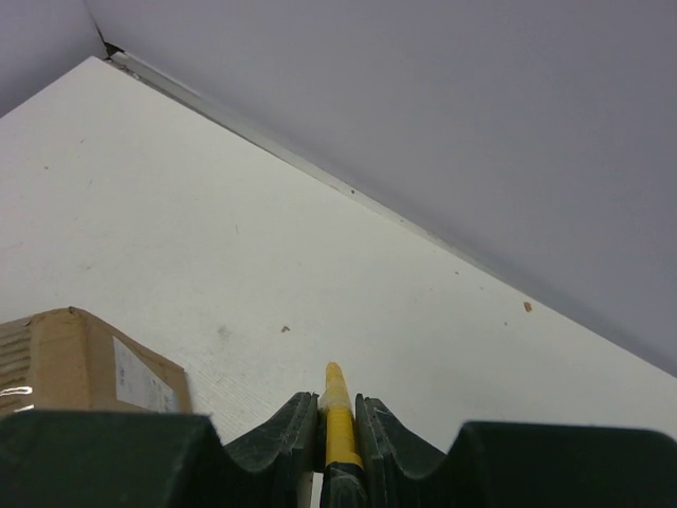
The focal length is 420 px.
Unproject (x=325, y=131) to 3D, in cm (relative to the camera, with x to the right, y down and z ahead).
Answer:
(-1.5, -16.8, 58.1)

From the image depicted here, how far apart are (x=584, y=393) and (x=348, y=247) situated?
0.33 meters

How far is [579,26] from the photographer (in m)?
0.32

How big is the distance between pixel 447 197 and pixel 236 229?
283 mm

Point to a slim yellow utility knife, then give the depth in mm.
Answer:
(337, 429), 109 mm

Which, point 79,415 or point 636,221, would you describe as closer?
point 79,415

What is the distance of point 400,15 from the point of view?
388 millimetres

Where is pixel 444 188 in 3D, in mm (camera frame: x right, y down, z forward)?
(142, -83, 543)

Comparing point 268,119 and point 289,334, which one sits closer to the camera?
point 289,334

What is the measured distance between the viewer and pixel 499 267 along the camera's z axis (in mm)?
549

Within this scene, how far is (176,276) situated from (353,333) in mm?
229

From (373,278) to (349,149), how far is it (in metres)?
0.19

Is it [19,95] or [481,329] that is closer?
[481,329]

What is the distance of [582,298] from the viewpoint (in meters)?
0.53

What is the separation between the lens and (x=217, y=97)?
642 mm

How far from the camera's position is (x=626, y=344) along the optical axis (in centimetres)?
52.7

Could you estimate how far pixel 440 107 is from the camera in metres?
0.45

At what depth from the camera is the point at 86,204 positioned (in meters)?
0.55
